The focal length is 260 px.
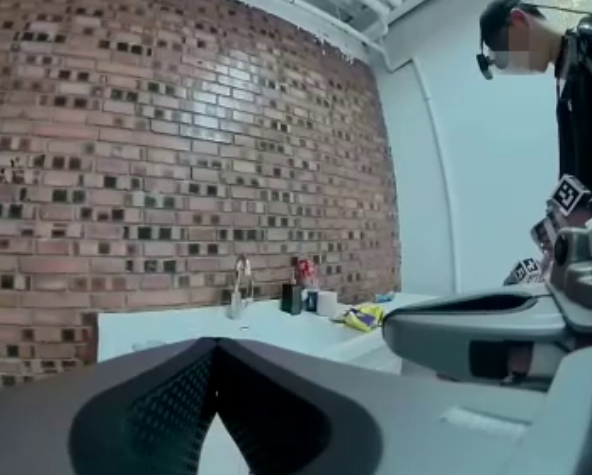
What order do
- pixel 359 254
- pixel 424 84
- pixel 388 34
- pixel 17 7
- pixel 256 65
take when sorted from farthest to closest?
1. pixel 388 34
2. pixel 424 84
3. pixel 359 254
4. pixel 256 65
5. pixel 17 7

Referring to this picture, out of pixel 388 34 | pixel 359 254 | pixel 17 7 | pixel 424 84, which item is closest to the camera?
pixel 17 7

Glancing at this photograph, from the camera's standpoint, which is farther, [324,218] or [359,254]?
[359,254]

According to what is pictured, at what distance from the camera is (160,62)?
838mm

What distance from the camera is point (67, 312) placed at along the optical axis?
610 millimetres

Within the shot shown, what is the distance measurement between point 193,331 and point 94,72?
1.06 m

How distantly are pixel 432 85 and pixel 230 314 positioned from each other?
1.99 metres

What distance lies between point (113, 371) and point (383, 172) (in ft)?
6.51

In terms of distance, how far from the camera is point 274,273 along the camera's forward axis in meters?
1.17

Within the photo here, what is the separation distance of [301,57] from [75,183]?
1479 millimetres

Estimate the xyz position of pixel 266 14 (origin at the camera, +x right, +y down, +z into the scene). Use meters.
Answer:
(-0.092, -1.383, 1.277)

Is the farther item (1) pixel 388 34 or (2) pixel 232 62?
(1) pixel 388 34

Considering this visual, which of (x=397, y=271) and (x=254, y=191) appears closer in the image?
(x=254, y=191)

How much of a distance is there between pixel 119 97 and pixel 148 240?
580 millimetres

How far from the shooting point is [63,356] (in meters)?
0.59

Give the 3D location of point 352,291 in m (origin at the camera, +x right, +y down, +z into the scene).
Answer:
(0.335, 0.315, 1.544)

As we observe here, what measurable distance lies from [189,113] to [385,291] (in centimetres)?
160.2

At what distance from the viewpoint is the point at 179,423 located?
0.228 ft

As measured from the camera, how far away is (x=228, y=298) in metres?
1.02

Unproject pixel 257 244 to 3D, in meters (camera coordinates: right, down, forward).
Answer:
(-0.164, 0.031, 1.119)

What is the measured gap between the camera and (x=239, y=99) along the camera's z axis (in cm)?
109.1

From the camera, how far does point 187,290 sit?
0.90 m

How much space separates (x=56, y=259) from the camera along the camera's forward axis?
0.59 metres
